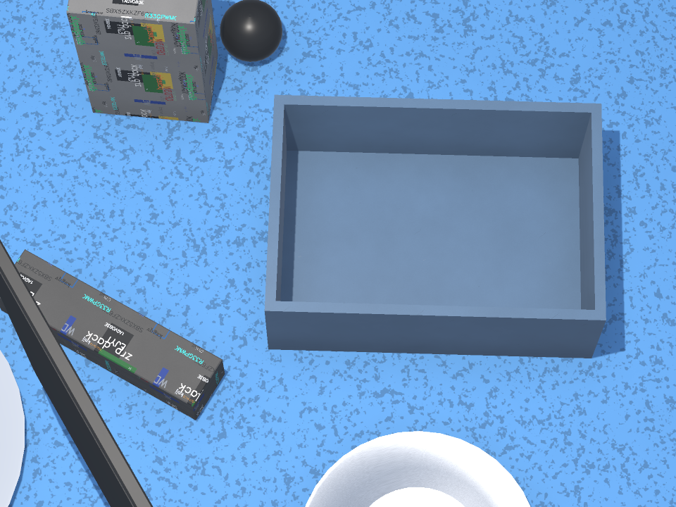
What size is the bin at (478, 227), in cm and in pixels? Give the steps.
Actual span ~ 25.1 cm
Edge pixels: (268, 222), (603, 231)
Apparent span = sqrt((603 - 268)**2 + (231 - 222)**2) = 335 px
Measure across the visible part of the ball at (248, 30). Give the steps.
Actual span ~ 5.0 cm
Edge pixels: (220, 30), (282, 30)
Apparent span = 282 - 220 = 62 px
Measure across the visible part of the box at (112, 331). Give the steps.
Actual span ~ 5.2 cm
Edge pixels: (94, 363), (127, 306)
Apparent span = sqrt((127 - 94)**2 + (363 - 306)**2) = 66 px
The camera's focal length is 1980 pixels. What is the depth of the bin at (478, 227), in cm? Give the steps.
Distance = focal length * actual span / apparent span = 1980 * 25.1 / 335 = 148.4 cm
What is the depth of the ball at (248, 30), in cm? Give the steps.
Distance = focal length * actual span / apparent span = 1980 * 5.0 / 62 = 159.7 cm
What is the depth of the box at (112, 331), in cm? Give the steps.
Distance = focal length * actual span / apparent span = 1980 * 5.2 / 66 = 156.0 cm
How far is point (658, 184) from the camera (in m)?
1.598
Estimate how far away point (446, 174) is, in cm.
159.7
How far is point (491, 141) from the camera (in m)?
1.578
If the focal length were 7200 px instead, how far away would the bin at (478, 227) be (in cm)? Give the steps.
Distance = focal length * actual span / apparent span = 7200 * 25.1 / 335 = 539.5 cm
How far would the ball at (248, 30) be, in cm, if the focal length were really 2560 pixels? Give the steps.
Distance = focal length * actual span / apparent span = 2560 * 5.0 / 62 = 206.5 cm
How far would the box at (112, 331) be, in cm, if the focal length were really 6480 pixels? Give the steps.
Distance = focal length * actual span / apparent span = 6480 * 5.2 / 66 = 510.5 cm
